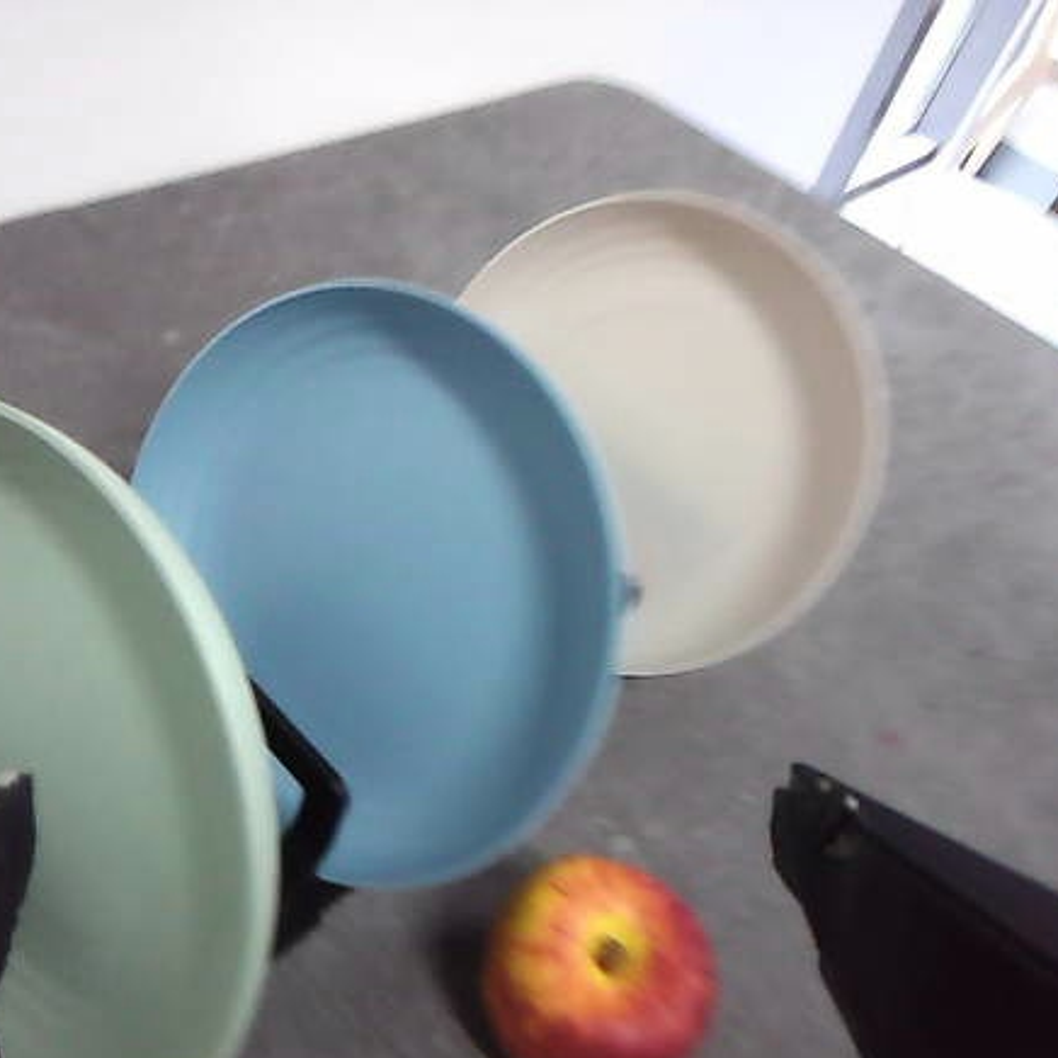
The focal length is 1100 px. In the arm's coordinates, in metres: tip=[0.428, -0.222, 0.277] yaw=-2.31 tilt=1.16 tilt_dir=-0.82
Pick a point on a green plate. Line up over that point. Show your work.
Green plate: at (8, 726)
Where the gripper would land: below the picture
Offset right in the picture ≈ -0.090 m
Offset up in the picture ≈ 0.127 m
Picture right, in the arm's axes = (cos(yaw), sin(yaw)) = (cos(-2.31), sin(-2.31)) = (-0.674, -0.739)
Picture up, in the arm's axes = (-sin(yaw), cos(yaw)) = (0.739, -0.674)
Move = offset right × picture right + offset up × picture up = -0.090 × (-0.674, -0.739) + 0.127 × (0.739, -0.674) = (0.155, -0.019) m
Target = tip + move = (0.428, -0.222) + (0.155, -0.019) = (0.583, -0.241) m
Length of the move = √(0.155² + (-0.019)²) = 0.156 m
Lined up before moving (within 0.02 m)? 0.156 ≥ 0.02, so no
